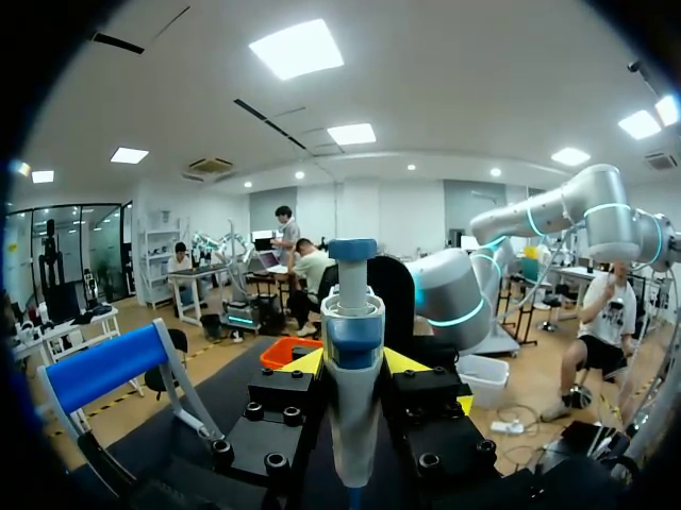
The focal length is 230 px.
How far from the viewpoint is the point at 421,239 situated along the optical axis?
5141 millimetres

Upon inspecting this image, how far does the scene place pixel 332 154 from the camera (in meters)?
3.651

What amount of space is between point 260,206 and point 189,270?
3.574m

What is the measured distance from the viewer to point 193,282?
2492 millimetres

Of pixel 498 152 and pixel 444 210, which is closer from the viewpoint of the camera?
pixel 498 152

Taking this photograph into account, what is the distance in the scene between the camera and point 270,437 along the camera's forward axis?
0.188ft

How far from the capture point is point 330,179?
5.122m

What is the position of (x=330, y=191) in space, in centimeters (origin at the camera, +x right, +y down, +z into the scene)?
(-52.1, -185.4, 546.5)

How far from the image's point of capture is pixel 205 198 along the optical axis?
178.62 inches

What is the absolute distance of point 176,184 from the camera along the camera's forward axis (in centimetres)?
360.4

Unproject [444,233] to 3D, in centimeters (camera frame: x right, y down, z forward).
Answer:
(221.1, -76.6, 502.7)

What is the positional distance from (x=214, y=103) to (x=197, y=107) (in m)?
0.210

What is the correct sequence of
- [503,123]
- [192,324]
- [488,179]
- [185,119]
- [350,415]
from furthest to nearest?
[488,179] > [192,324] > [503,123] > [185,119] > [350,415]

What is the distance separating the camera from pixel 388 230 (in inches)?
206.84

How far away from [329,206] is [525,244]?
514.6 centimetres

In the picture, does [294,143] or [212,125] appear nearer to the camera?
[212,125]

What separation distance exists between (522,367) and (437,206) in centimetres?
421.6
